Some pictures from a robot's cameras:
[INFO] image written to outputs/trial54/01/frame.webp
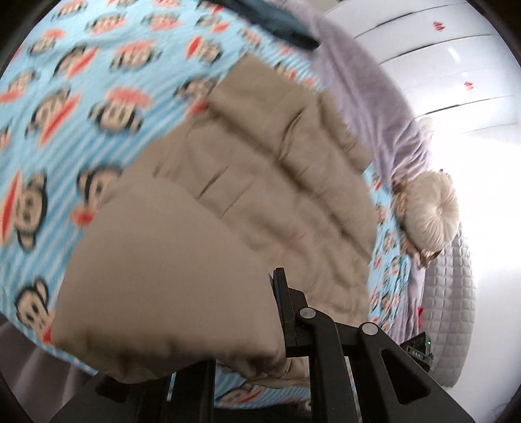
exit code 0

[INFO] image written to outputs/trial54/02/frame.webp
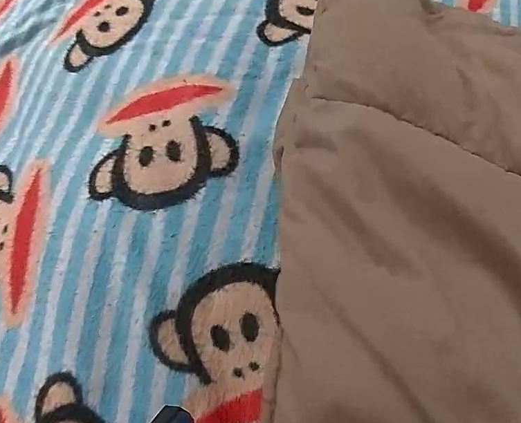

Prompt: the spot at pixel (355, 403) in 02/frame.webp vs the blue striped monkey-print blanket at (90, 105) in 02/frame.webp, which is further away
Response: blue striped monkey-print blanket at (90, 105) in 02/frame.webp

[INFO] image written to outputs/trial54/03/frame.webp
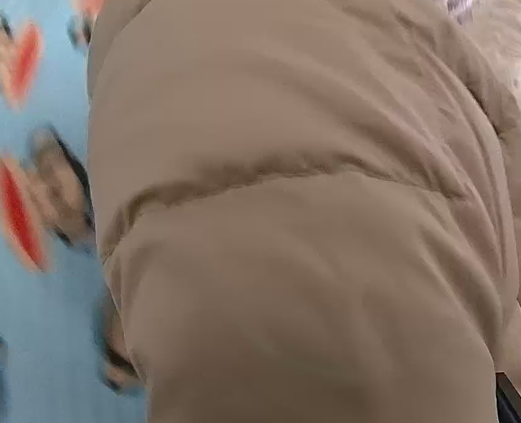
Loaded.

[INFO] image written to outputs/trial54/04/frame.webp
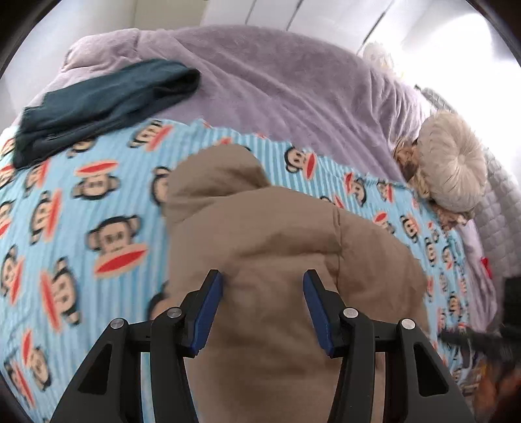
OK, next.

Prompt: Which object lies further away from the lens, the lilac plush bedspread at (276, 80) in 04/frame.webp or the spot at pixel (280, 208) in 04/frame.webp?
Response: lilac plush bedspread at (276, 80) in 04/frame.webp

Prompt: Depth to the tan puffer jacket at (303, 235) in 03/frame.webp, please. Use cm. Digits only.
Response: 7.6

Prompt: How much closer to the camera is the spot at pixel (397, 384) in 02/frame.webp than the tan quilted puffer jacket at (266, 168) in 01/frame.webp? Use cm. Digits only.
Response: 17.4

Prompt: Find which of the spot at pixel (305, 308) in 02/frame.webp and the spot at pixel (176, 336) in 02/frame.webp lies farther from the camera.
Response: spot at pixel (176, 336) in 02/frame.webp

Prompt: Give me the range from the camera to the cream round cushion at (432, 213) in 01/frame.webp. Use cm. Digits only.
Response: 64.4

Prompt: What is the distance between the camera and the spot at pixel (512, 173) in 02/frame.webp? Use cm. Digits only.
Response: 13.7

